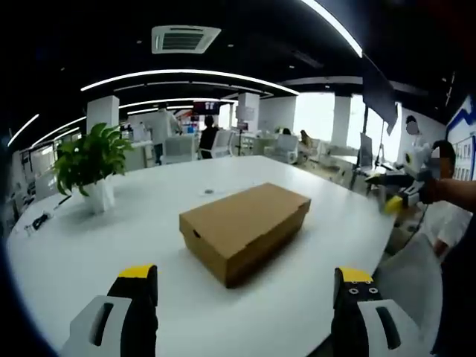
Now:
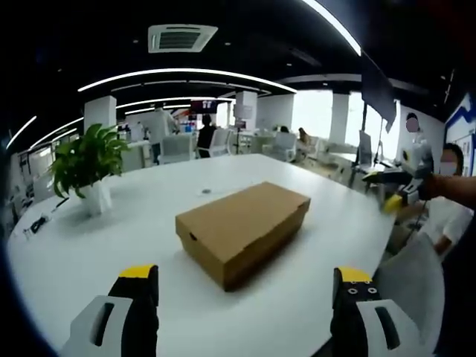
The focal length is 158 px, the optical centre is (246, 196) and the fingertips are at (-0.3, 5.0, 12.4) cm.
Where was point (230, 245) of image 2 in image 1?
[232, 243]
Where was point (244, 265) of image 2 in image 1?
[246, 261]
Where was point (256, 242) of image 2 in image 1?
[258, 240]
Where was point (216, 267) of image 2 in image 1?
[218, 264]
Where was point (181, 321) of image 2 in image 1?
[182, 319]
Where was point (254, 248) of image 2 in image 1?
[256, 245]
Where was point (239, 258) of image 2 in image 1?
[241, 255]
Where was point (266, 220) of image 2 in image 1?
[267, 219]
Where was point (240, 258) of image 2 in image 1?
[242, 255]
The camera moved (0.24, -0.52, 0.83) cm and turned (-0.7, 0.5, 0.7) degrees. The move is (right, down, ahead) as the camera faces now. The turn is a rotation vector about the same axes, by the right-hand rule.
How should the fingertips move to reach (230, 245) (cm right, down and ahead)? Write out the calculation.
Match in image 1: (232, 243)
Lens distortion: small
Corrected for the turn = (232, 243) rotated by (0.7, -0.5, -0.7) degrees = (231, 241)
Parallax in y = 241 − 245 = -4 px, too small to triangulate
Depth ≈ 23.4 cm
Right of the camera ≈ -2.5 cm
Down from the camera ≈ 7.6 cm
From the fingertips = (right, down, depth) − fingertips = (-2.5, 7.6, 23.4) − (-0.3, 5.0, 12.4) = (-2.2, 2.6, 11.0) cm
Between the fingers? no
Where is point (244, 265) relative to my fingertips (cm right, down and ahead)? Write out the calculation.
Match in image 1: (246, 261)
Lens distortion: small
Corrected for the turn = (246, 261) rotated by (0.7, -0.5, -0.7) degrees = (245, 259)
Parallax in y = 259 − 265 = -6 px, too small to triangulate
Depth ≈ 25.3 cm
Right of the camera ≈ -0.3 cm
Down from the camera ≈ 11.8 cm
From the fingertips = (right, down, depth) − fingertips = (-0.3, 11.8, 25.3) − (-0.3, 5.0, 12.4) = (0.0, 6.8, 12.9) cm
Between the fingers? no
